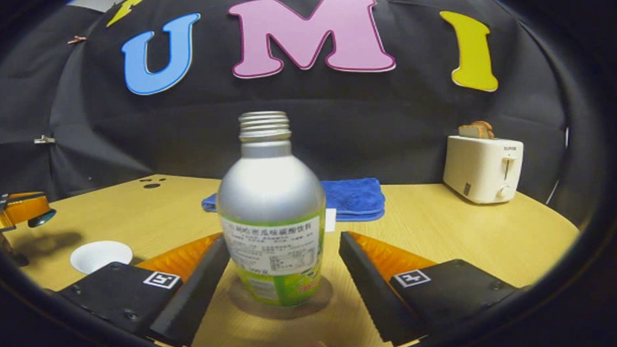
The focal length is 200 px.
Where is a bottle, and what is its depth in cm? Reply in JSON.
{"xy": [270, 199], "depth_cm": 10.0}
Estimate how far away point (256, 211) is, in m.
0.100
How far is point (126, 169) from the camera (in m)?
0.533
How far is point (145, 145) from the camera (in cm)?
52.9
